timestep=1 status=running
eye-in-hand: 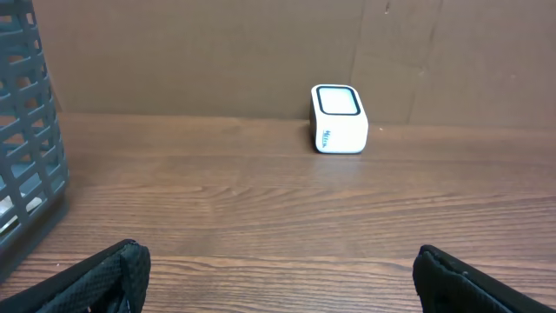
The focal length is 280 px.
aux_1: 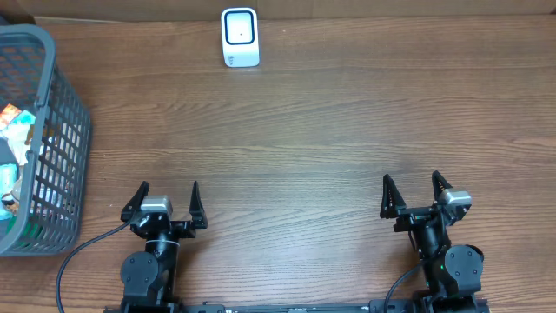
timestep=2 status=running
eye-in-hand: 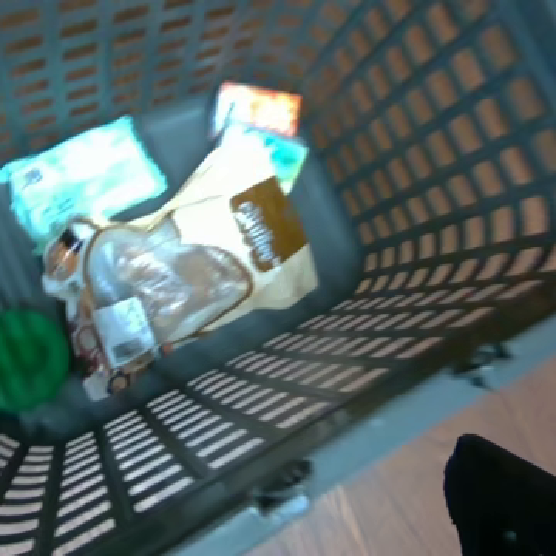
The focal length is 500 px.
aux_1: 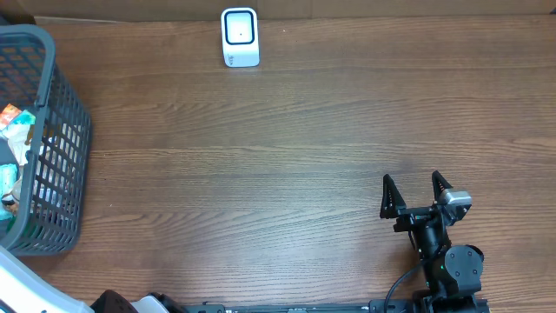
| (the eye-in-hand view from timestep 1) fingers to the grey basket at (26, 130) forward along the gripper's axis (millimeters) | 166 |
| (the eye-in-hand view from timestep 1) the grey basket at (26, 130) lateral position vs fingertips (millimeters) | left 229 |
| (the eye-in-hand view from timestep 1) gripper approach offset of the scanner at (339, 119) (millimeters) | 381 |
